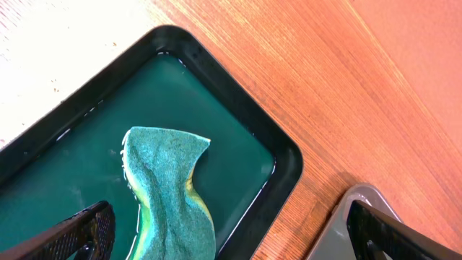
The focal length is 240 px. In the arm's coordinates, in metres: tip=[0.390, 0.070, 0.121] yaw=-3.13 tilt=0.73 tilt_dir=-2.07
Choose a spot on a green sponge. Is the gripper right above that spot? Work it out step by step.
Green sponge: pixel (162, 151)
Spot straight below the gripper: (178, 191)
Error right in the picture ≈ -0.014 m
Error up in the picture ≈ 0.031 m
Picture right, in the arm's axes = (cos(yaw), sin(yaw)) = (cos(-3.13), sin(-3.13)) = (-1.000, -0.012)
Picture up, in the arm's axes = (-sin(yaw), cos(yaw)) = (0.012, -1.000)
Move = error right × picture right + error up × picture up = -0.014 × (-1.000, -0.012) + 0.031 × (0.012, -1.000) = (0.014, -0.031) m
Target = tip + move = (0.390, 0.070) + (0.014, -0.031) = (0.404, 0.039) m
Length of the move = √(0.014² + (-0.031)²) = 0.034 m
Lined up (within 0.02 m)? 0.034 ≥ 0.02, so no
